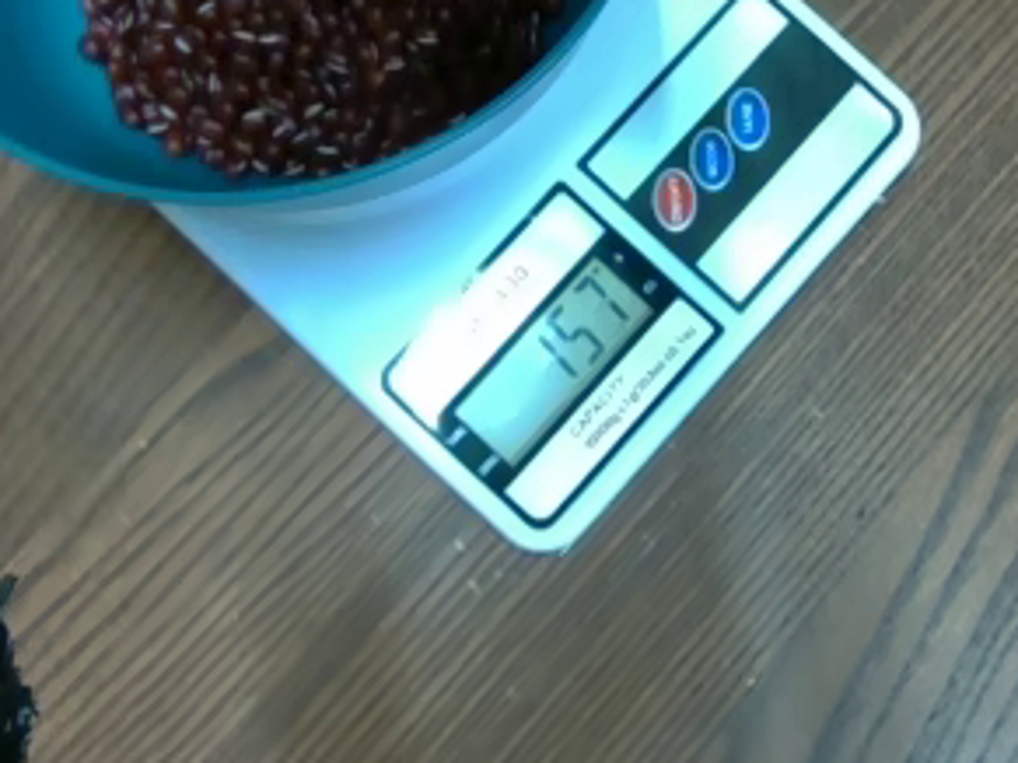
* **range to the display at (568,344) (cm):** 28.2
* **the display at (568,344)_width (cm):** 2.2
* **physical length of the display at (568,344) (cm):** 5.2
